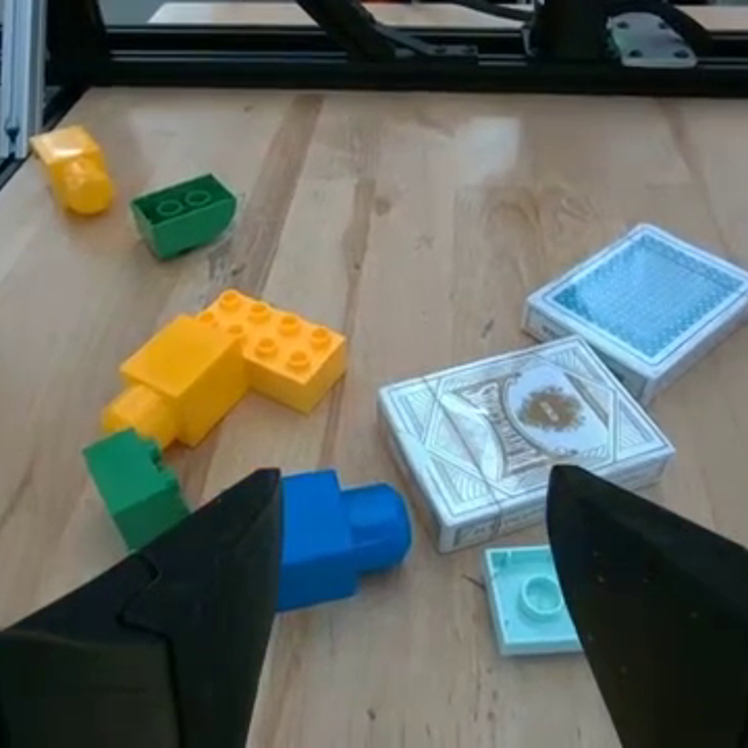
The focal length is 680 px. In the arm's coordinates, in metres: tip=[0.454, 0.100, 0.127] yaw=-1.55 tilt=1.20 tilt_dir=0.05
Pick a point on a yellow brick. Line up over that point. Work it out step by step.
Yellow brick: at (231, 354)
Where the gripper would land: below the picture
Gap right in the picture: about -0.063 m
Gap up in the picture: about 0.135 m
Picture right, in the arm's axes = (cos(yaw), sin(yaw)) = (cos(-1.55), sin(-1.55)) = (0.021, -1.000)
Picture up, in the arm's axes = (-sin(yaw), cos(yaw)) = (1.000, 0.021)
Move = gap right * picture right + gap up * picture up = -0.063 * (0.021, -1.000) + 0.135 * (1.000, 0.021) = (0.134, 0.066) m
Goal = tip + move = (0.454, 0.100) + (0.134, 0.066) = (0.588, 0.166) m
Distance to move = sqrt(0.134^2 + 0.066^2) = 0.149 m
Lined up before the move (within 0.02 m)? 0.149 >= 0.02, so no
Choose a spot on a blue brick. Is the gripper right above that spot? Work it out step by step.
Blue brick: at (341, 522)
Where the gripper would land: below the picture
Gap right in the picture: about -0.018 m
Gap up in the picture: about 0.055 m
Picture right, in the arm's axes = (cos(yaw), sin(yaw)) = (cos(-1.55), sin(-1.55)) = (0.021, -1.000)
Picture up, in the arm's axes = (-sin(yaw), cos(yaw)) = (1.000, 0.021)
Move = gap right * picture right + gap up * picture up = -0.018 * (0.021, -1.000) + 0.055 * (1.000, 0.021) = (0.055, 0.019) m
Goal = tip + move = (0.454, 0.100) + (0.055, 0.019) = (0.509, 0.119) m
Distance to move = sqrt(0.055^2 + 0.019^2) = 0.058 m
Lined up (within 0.02 m)? 0.058 >= 0.02, so no
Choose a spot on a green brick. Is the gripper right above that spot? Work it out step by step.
Green brick: at (142, 483)
Where the gripper would land: below the picture
Gap right in the picture: about -0.084 m
Gap up in the picture: about 0.071 m
Picture right, in the arm's axes = (cos(yaw), sin(yaw)) = (cos(-1.55), sin(-1.55)) = (0.021, -1.000)
Picture up, in the arm's axes = (-sin(yaw), cos(yaw)) = (1.000, 0.021)
Move = gap right * picture right + gap up * picture up = -0.084 * (0.021, -1.000) + 0.071 * (1.000, 0.021) = (0.069, 0.085) m
Goal = tip + move = (0.454, 0.100) + (0.069, 0.085) = (0.523, 0.185) m
Distance to move = sqrt(0.069^2 + 0.085^2) = 0.109 m
Lined up (within 0.02 m)? 0.109 >= 0.02, so no
